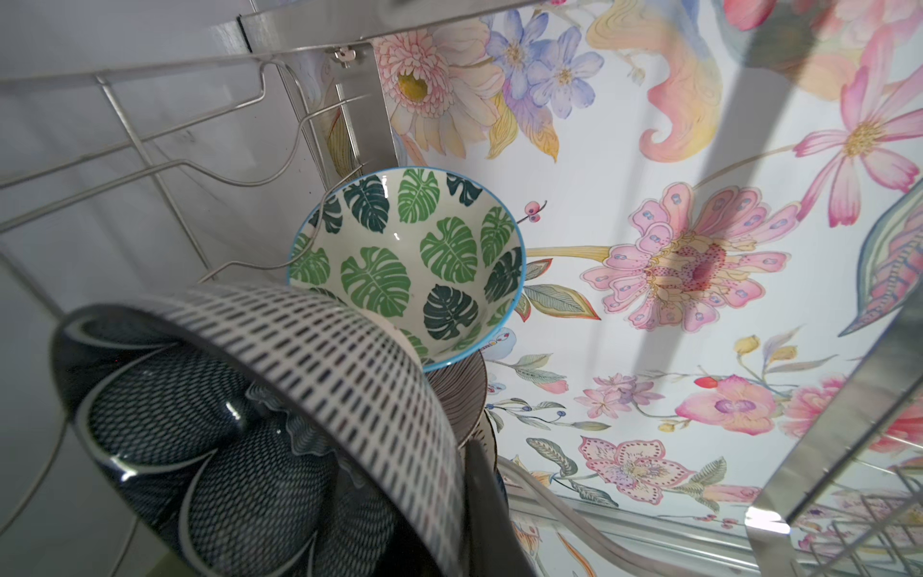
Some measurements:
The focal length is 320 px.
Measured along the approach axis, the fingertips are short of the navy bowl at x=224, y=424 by 2.1 cm.
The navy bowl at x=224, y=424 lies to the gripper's left.
